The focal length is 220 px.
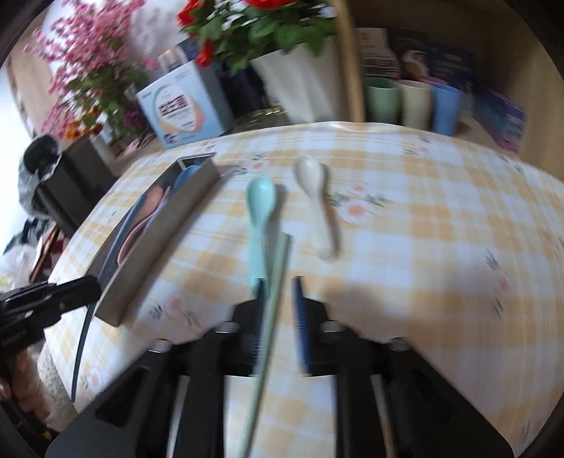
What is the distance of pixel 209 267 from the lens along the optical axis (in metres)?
0.218

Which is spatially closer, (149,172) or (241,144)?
(241,144)

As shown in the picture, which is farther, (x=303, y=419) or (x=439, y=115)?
(x=439, y=115)

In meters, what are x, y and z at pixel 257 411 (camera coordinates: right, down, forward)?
(-0.015, 0.129, 0.119)

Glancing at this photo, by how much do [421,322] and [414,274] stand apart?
43 millimetres

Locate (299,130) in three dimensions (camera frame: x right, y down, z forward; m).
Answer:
(0.037, -0.185, 0.360)

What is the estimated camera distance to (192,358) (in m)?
0.060

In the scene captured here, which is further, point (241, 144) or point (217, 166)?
point (241, 144)

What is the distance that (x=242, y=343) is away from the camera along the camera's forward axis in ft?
0.238

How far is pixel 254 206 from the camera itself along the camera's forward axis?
24.8 cm

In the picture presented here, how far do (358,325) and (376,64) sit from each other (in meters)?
0.538

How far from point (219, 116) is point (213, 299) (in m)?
0.509

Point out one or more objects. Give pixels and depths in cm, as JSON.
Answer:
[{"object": "cream plastic spoon", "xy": [316, 204], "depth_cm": 21.1}, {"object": "mint-green plastic spoon", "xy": [259, 226], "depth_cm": 23.0}, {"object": "pale green chopstick", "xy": [273, 299], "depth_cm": 17.9}]

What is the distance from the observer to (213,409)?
0.139 feet

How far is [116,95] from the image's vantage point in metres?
0.650

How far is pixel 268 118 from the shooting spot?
0.548 m

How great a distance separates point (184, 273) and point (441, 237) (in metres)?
0.271

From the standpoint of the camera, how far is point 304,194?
255mm
